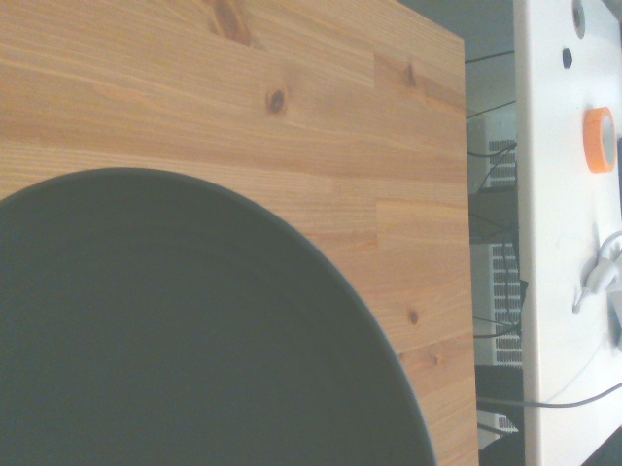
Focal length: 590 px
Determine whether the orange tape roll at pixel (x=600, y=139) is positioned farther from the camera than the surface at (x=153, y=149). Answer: Yes
